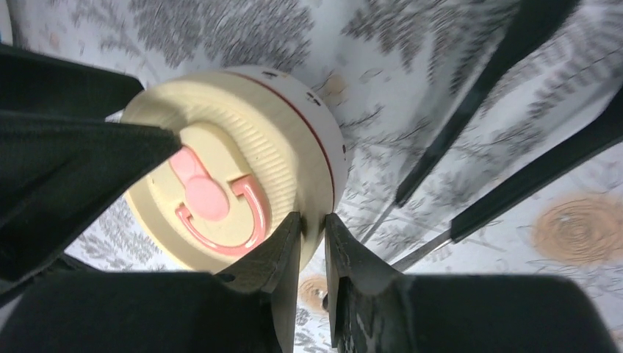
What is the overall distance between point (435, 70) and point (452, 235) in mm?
85

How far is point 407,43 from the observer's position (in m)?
0.155

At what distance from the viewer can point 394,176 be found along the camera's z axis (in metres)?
0.188

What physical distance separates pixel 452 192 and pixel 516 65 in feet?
0.233

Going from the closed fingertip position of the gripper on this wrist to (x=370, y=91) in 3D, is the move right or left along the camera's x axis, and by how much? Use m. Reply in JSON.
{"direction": "right", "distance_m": 0.031}

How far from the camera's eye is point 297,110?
5.55 inches

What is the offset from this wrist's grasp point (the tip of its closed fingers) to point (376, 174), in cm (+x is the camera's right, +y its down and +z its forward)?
(3.8, -2.2, 4.2)

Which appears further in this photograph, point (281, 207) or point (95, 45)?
point (95, 45)

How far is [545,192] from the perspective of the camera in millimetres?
164

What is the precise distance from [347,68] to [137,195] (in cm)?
13.3

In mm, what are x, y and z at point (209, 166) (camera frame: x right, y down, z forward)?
(-49, -6, 147)

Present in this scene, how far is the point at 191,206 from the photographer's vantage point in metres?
0.161

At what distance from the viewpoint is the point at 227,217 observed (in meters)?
0.155

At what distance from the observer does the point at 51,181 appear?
0.113 m

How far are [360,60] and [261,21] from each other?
5.9cm

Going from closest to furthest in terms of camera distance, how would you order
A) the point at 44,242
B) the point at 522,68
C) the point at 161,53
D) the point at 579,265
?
the point at 44,242 → the point at 522,68 → the point at 579,265 → the point at 161,53

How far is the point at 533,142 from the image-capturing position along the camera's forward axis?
0.156m

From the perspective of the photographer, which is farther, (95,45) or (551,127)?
(95,45)

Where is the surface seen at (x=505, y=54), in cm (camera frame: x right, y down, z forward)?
(7.3, -4.8, 12.0)

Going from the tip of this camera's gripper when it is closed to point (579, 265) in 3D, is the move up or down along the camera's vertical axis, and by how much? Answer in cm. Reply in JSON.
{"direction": "down", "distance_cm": 2.9}

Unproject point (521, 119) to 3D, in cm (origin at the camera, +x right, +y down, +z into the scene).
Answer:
(10.1, -3.0, 15.3)

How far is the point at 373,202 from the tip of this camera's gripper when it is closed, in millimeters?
63

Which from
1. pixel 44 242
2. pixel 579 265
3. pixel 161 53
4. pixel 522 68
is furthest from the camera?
pixel 161 53

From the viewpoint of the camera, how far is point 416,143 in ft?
0.575

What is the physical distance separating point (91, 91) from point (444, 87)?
17.5 centimetres
